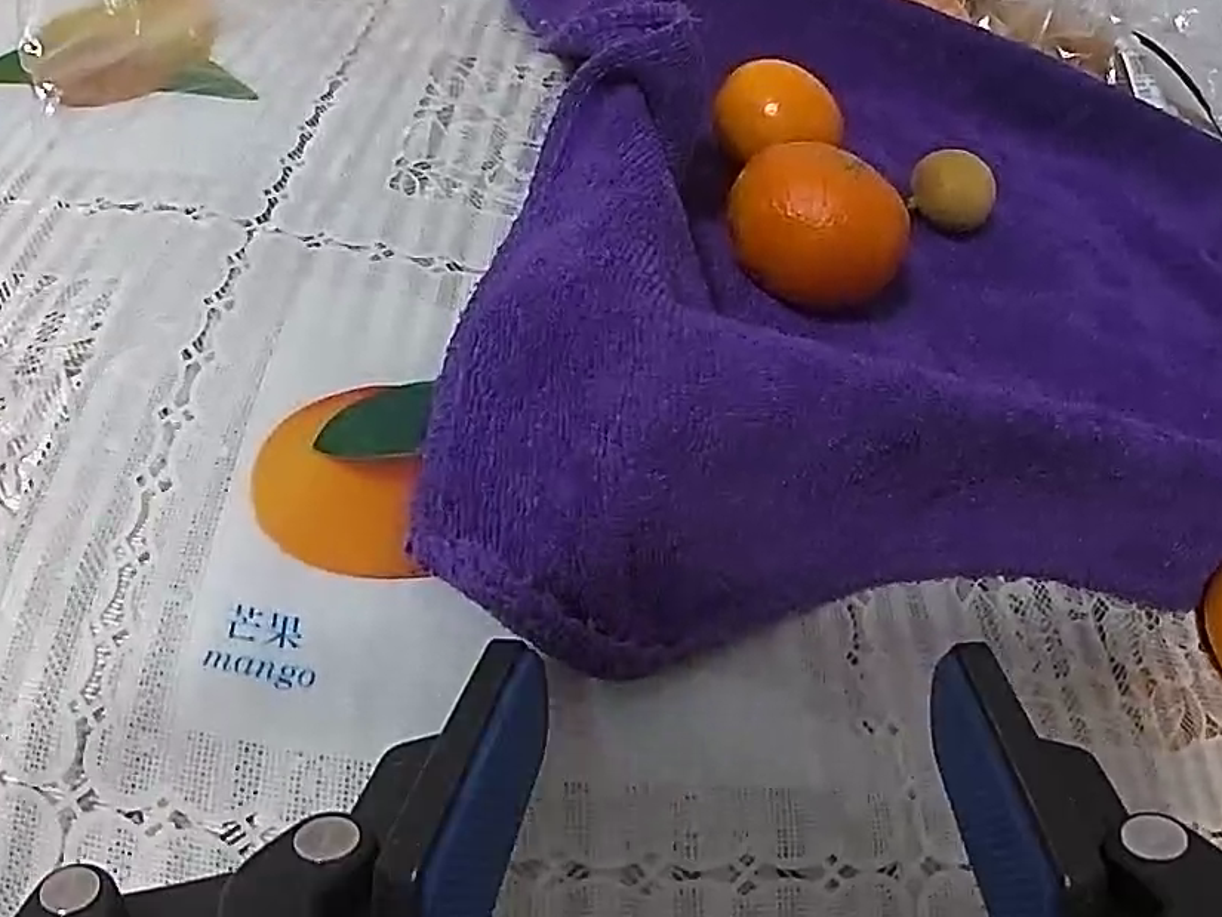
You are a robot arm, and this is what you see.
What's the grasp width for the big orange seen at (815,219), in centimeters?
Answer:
Something like 4.0 cm.
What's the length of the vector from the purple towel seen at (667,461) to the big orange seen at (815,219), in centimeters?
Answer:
Straight line: 7.7 cm.
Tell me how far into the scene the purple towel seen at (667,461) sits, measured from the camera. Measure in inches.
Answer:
5.2 in, roughly.
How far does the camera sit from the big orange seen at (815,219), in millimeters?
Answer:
The camera is 187 mm from the big orange seen at (815,219).
